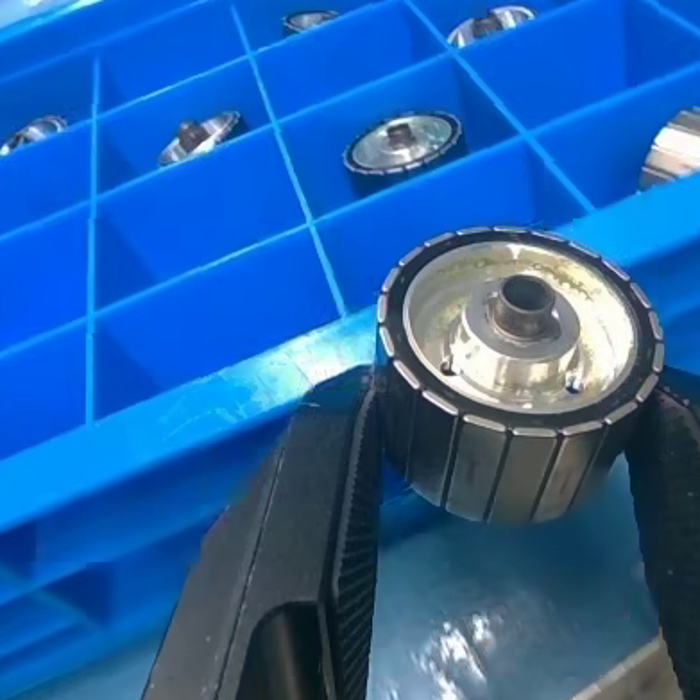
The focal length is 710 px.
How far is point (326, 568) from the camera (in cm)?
6.2
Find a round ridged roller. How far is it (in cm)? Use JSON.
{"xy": [523, 348], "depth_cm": 8.5}
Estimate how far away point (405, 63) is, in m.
0.218
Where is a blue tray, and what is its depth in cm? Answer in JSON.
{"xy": [29, 496], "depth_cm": 10.2}
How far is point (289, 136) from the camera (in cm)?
18.2
